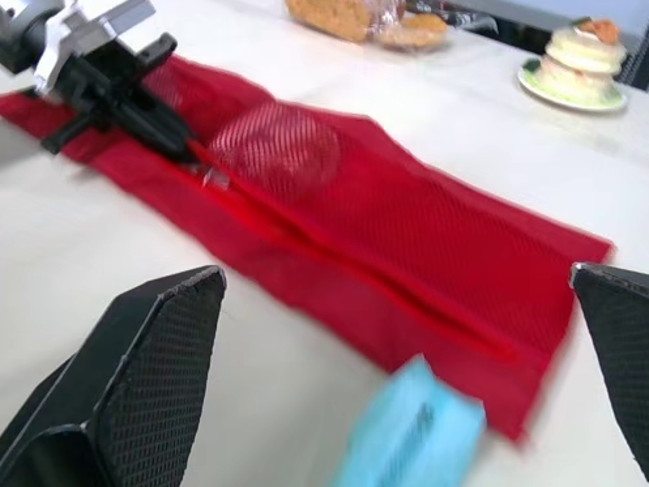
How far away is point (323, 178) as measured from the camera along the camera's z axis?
14.29 inches

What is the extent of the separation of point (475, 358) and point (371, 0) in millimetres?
486

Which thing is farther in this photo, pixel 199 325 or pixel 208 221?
pixel 208 221

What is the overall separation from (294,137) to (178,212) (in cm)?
10.3

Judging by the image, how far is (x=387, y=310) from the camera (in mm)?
276

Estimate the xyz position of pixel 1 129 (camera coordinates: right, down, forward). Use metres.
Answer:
(-0.247, -0.087, 0.397)

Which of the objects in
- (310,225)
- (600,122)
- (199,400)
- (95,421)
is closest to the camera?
(95,421)

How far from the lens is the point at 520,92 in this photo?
56.3cm

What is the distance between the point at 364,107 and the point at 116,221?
261mm

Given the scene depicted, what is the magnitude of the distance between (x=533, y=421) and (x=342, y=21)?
0.520 meters

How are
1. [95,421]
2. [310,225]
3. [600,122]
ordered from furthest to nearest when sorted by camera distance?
[600,122]
[310,225]
[95,421]

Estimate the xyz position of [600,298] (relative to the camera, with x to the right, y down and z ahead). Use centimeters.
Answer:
(5.0, 1.0, 9.0)

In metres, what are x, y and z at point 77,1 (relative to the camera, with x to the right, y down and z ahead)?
(-0.147, -0.144, 0.309)

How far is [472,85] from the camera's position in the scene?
1.844ft

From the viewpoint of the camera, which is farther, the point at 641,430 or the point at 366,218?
the point at 366,218

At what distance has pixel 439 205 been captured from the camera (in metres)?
0.357

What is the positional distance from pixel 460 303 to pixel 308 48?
419 mm

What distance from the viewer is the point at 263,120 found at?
39.0 cm

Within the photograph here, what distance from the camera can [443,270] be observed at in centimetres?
30.5

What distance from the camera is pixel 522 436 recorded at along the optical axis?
22.5 cm

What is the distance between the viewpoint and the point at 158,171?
0.359 meters

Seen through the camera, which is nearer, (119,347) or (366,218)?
(119,347)

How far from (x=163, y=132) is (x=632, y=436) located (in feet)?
1.146
